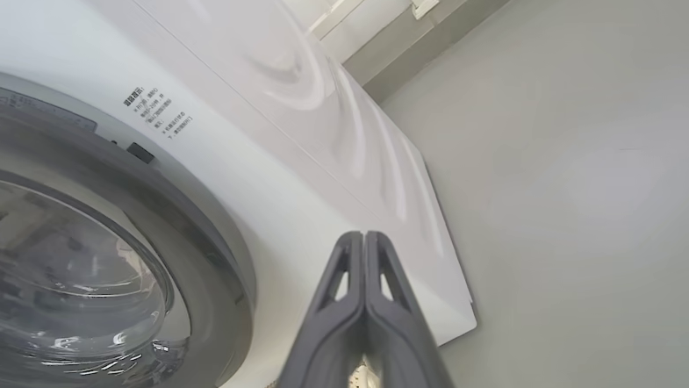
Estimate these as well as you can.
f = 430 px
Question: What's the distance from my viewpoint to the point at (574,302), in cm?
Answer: It's roughly 52.5 centimeters from the lens.

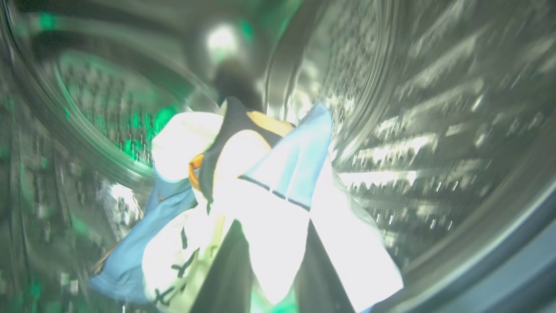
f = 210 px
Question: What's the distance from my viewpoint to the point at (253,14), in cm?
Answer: It's roughly 25.4 centimeters from the lens.

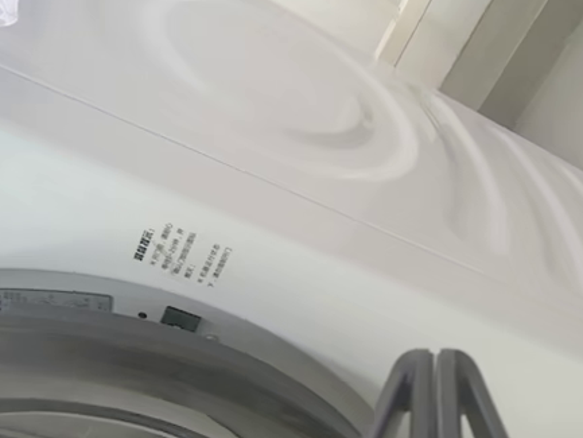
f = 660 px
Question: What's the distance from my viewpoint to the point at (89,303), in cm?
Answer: It's roughly 40.5 centimeters from the lens.

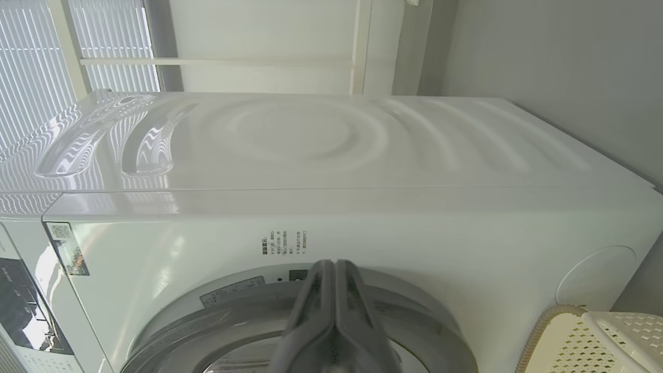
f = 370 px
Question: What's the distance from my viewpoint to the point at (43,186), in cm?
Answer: It's roughly 41.1 centimeters from the lens.

